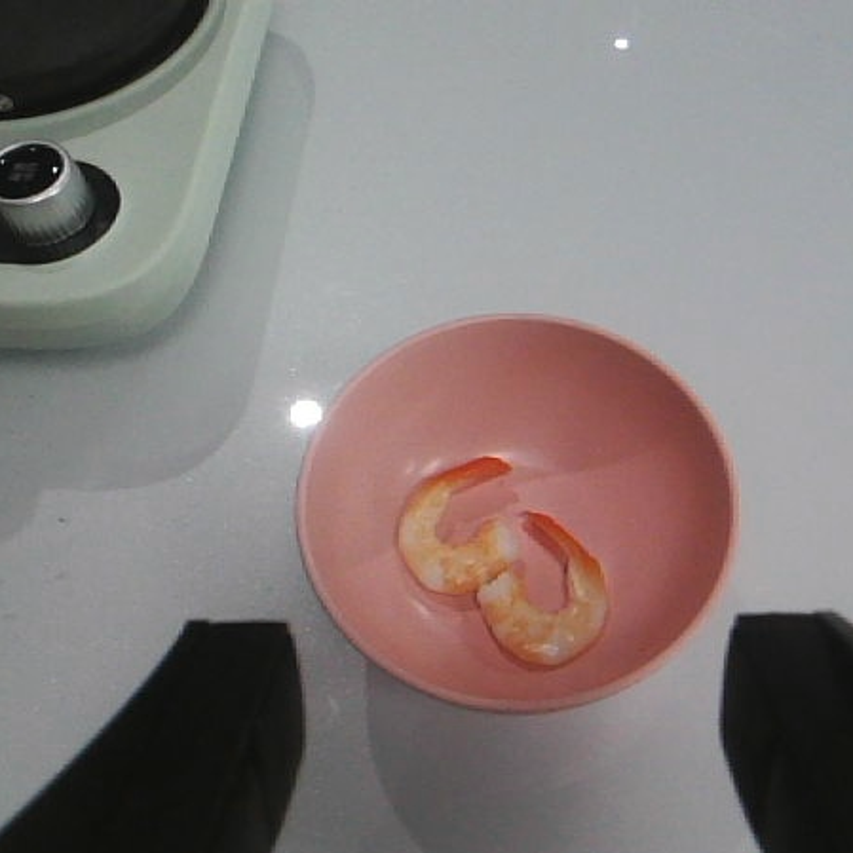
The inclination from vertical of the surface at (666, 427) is 27°.
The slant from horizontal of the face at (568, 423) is 58°.
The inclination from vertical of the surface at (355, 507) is 20°.
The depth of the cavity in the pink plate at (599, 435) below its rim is 51 mm.
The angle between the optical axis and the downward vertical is 31°.
